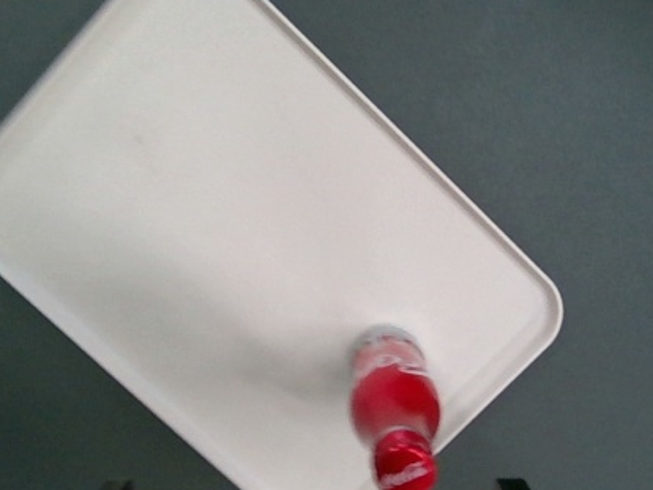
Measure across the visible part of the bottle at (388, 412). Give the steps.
True span: about 4.4 cm
Opposite edges: (352, 412), (439, 412)
Apparent span = 439 - 352 = 87 px
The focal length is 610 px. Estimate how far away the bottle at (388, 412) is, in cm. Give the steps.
Depth = focal length * true span / apparent span = 610 * 4.4 / 87 = 30.9 cm
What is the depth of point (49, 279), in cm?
41.8
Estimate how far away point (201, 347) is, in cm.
42.5
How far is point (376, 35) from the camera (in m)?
0.399
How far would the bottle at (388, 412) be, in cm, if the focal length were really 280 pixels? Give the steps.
Depth = focal length * true span / apparent span = 280 * 4.4 / 87 = 14.2 cm
